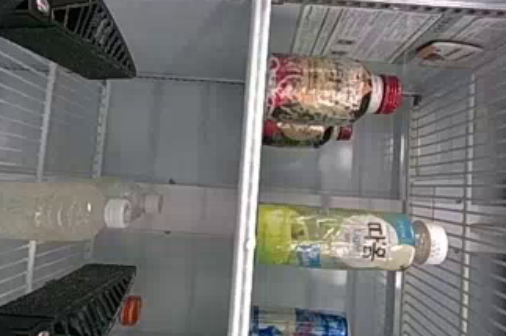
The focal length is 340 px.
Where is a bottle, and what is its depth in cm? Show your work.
Pixel: (310, 236)
Endpoints: (350, 268), (354, 210)
Size in pixels = sqrt((354 - 350)^2 + (268 - 210)^2) = 58 px
Actual size ≈ 5.2 cm
Depth = focal length * actual size / size in pixels = 340 * 5.2 / 58 = 30.5 cm
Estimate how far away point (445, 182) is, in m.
0.530
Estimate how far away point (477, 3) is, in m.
0.315
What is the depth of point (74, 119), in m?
0.585
